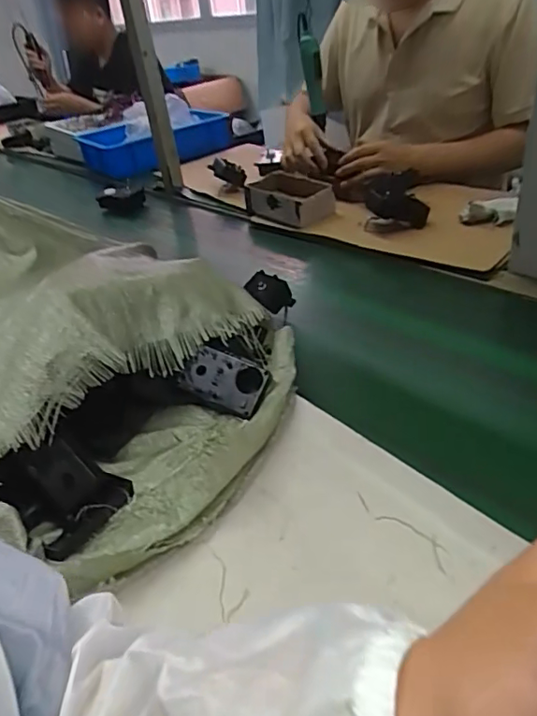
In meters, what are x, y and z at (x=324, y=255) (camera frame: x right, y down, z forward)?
(0.102, -0.188, 0.986)

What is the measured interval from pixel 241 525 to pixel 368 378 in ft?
0.85

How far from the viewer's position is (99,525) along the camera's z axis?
50.6 cm

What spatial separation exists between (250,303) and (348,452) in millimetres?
246

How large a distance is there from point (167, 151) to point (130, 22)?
296 mm

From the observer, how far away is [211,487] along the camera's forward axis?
0.49 meters

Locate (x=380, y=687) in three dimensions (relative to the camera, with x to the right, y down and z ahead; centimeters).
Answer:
(4.0, 11.8, 19.2)

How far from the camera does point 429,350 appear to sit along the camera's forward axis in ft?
2.29

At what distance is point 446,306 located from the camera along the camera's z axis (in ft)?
2.61

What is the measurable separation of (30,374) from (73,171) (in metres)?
1.63

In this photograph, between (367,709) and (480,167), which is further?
(480,167)

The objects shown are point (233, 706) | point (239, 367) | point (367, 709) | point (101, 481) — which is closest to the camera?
point (367, 709)

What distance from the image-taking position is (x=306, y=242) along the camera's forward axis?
1.05 metres

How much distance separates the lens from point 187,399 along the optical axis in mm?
626

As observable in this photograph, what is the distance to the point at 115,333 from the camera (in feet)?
1.96

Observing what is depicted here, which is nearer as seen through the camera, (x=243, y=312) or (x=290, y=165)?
(x=243, y=312)

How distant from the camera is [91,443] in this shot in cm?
57.5

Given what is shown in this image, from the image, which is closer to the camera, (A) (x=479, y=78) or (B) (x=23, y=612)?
(B) (x=23, y=612)

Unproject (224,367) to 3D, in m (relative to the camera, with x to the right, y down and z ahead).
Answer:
(-0.050, 0.011, 0.622)

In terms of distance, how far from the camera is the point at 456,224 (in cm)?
101.2

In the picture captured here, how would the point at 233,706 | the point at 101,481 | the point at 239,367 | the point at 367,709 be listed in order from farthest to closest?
1. the point at 239,367
2. the point at 101,481
3. the point at 233,706
4. the point at 367,709

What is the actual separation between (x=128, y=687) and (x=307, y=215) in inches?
36.05

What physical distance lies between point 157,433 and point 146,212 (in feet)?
2.88
